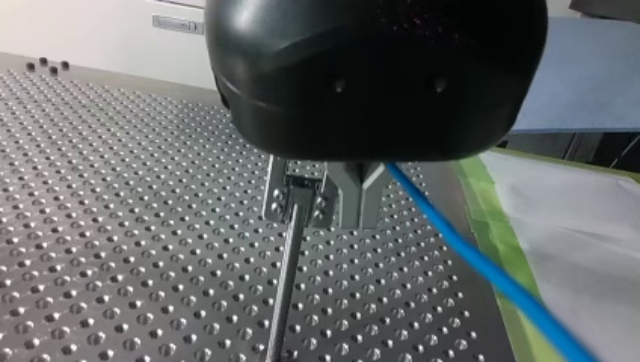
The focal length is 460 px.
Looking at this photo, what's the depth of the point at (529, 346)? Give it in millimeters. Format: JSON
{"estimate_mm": 314}

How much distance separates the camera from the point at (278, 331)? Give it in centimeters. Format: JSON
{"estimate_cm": 24.7}

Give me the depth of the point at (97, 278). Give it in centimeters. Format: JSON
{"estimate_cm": 29.9}

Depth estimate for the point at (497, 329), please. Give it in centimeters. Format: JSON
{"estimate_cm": 32.3}

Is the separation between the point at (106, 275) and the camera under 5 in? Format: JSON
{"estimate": false}

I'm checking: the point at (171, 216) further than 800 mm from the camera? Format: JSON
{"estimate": false}

